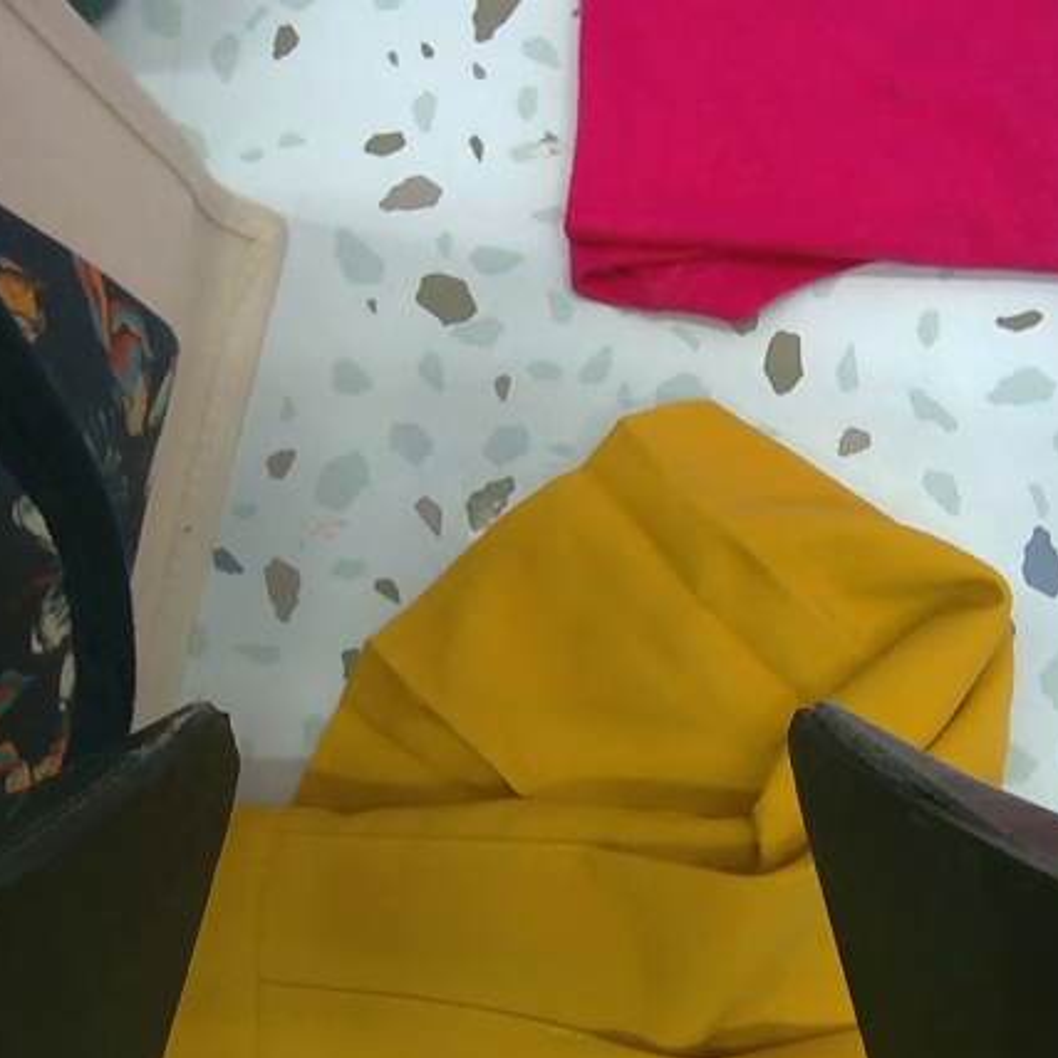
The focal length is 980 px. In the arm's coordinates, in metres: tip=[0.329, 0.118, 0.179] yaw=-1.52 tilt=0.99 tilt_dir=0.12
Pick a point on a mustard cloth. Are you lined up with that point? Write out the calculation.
Mustard cloth: at (524, 952)
Going straight down, the gripper lands at: (561, 721)
Error right in the picture ≈ -0.009 m
Error up in the picture ≈ -0.063 m
Picture right, in the arm's axes = (cos(yaw), sin(yaw)) = (cos(-1.52), sin(-1.52)) = (0.051, -0.999)
Picture up, in the arm's axes = (-sin(yaw), cos(yaw)) = (0.999, 0.051)
Move = error right × picture right + error up × picture up = -0.009 × (0.051, -0.999) + (-0.063) × (0.999, 0.051) = (-0.063, 0.006) m
Goal = tip + move = (0.329, 0.118) + (-0.063, 0.006) = (0.266, 0.124) m
Length of the move = √((-0.063)² + 0.006²) = 0.063 m
Lined up (within 0.02 m)? 0.063 ≥ 0.02, so no
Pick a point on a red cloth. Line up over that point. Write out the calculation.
Red cloth: at (771, 147)
Going straight down, the gripper lands at: (561, 721)
Error right in the picture ≈ 0.066 m
Error up in the picture ≈ 0.178 m
Picture right, in the arm's axes = (cos(yaw), sin(yaw)) = (cos(-1.52), sin(-1.52)) = (0.051, -0.999)
Picture up, in the arm's axes = (-sin(yaw), cos(yaw)) = (0.999, 0.051)
Move = error right × picture right + error up × picture up = 0.066 × (0.051, -0.999) + 0.178 × (0.999, 0.051) = (0.181, -0.057) m
Goal = tip + move = (0.329, 0.118) + (0.181, -0.057) = (0.510, 0.061) m
Length of the move = √(0.181² + (-0.057)²) = 0.190 m
Lined up before the move (within 0.02 m)? 0.190 ≥ 0.02, so no
